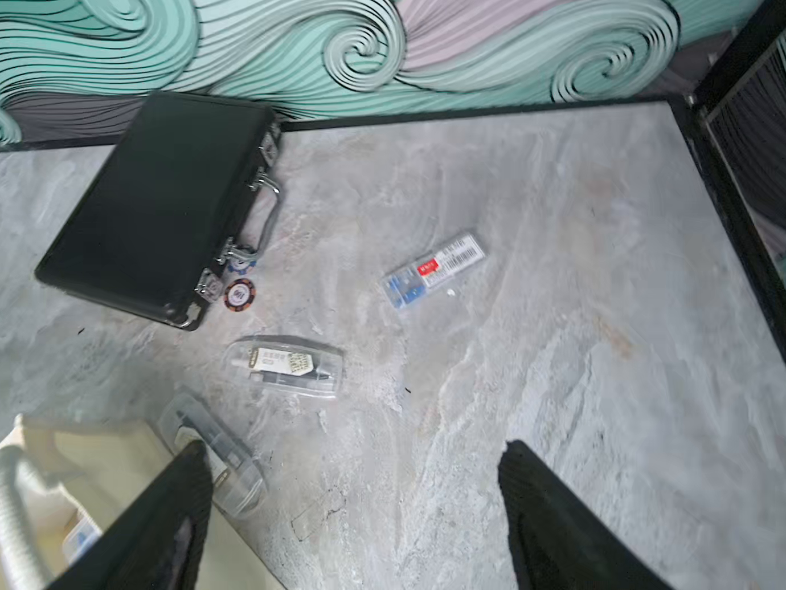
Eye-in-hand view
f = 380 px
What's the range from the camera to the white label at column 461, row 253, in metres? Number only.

0.463

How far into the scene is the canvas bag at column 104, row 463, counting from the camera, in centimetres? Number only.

32.1

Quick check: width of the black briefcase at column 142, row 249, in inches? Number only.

9.7

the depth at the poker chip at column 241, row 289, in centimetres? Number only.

48.8

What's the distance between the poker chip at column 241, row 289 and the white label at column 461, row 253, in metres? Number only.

0.276

